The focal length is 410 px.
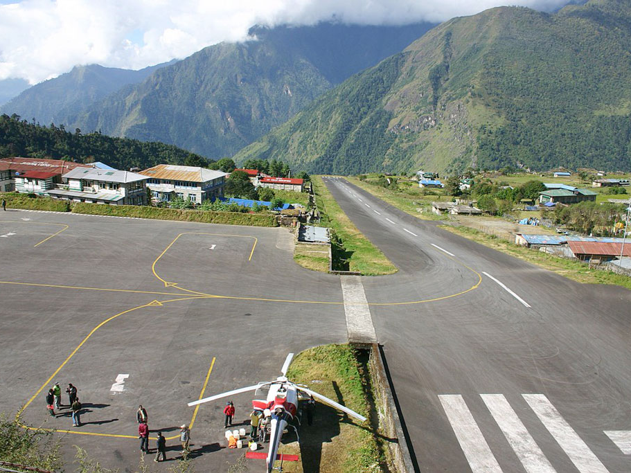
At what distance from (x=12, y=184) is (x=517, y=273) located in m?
75.7

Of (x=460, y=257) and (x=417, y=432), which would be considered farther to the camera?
(x=460, y=257)

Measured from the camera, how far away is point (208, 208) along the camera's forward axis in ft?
197

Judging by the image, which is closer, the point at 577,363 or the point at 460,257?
the point at 577,363

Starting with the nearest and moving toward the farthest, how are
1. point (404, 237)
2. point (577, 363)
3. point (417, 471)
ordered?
point (417, 471), point (577, 363), point (404, 237)

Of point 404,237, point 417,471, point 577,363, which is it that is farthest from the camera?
point 404,237

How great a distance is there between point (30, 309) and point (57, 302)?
5.65 feet

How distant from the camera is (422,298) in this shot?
3488 centimetres

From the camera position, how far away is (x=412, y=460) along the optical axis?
1769 cm

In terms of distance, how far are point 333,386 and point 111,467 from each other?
1107 centimetres

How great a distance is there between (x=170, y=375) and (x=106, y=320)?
326 inches

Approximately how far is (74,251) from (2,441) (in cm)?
3115

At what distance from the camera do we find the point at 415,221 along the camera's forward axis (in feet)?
255

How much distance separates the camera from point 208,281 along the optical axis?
3499 centimetres

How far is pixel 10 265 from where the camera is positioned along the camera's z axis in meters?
35.6

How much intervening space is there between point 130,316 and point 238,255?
14582 mm

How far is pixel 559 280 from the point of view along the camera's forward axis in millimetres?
40745

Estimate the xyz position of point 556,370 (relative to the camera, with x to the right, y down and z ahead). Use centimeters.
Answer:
(1477, 819, 2480)

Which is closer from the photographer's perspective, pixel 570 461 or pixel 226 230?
pixel 570 461

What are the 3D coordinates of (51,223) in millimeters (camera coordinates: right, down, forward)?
(-30778, -1525, 47397)

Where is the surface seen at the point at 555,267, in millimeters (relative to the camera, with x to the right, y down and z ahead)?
(26898, 3497, 45301)

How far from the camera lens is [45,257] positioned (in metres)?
37.8

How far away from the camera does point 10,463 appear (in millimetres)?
11154
